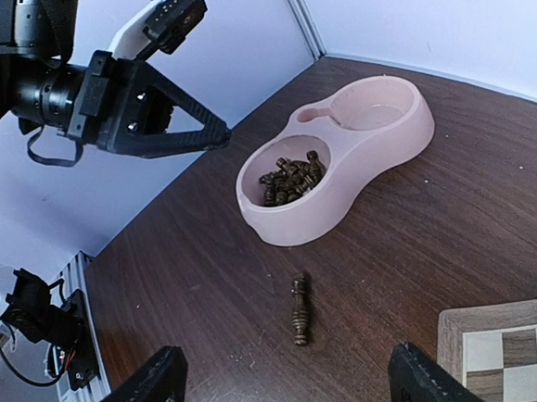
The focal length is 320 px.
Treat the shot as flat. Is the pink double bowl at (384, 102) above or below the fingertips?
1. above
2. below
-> 1
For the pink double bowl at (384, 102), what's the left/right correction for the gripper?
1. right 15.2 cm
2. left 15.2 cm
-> 1
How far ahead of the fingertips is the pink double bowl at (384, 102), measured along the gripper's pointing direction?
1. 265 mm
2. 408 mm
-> 2
